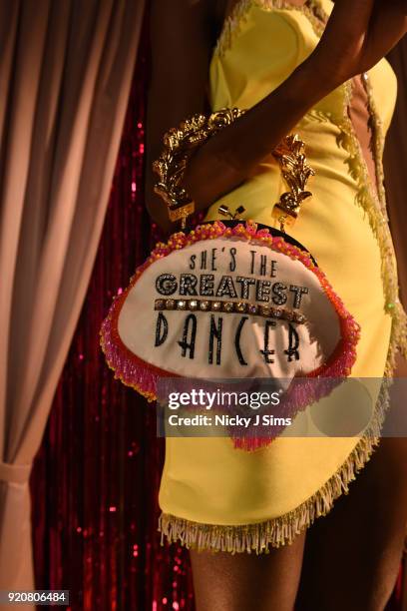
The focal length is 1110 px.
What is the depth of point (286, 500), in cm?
116.3
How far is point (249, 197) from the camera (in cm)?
125.8
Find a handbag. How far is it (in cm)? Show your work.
Pixel: (228, 292)
Edge pixels: (175, 130), (291, 411)
Apparent span = √((291 − 175)² + (411 − 130)²) = 304 px
True span ≈ 31.0 cm
Depth = focal length × true span / apparent span = 1110 × 31.0 / 304 = 113.2 cm
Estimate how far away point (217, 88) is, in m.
1.351
